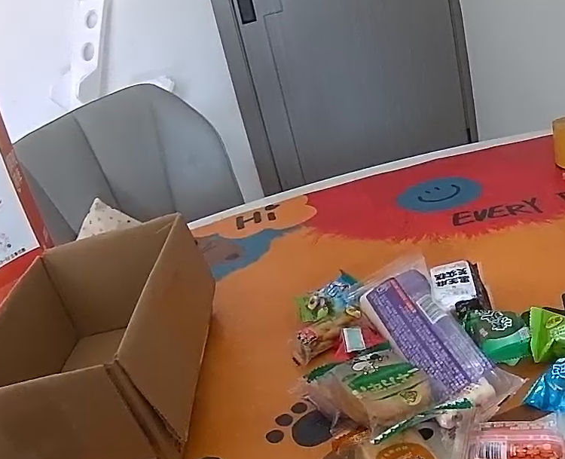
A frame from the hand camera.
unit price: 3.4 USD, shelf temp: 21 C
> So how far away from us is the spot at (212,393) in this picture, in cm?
41.3
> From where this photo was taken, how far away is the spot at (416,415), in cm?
28.3
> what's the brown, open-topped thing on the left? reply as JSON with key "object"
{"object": "cardboard box"}
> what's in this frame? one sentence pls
An open cardboard box sits next to a pile of wrapped snacks on a brightly painted orange and red table, with a grey chair and a grey door behind.
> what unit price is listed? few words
3.4 USD
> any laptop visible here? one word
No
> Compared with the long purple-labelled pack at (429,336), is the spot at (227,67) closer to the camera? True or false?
False
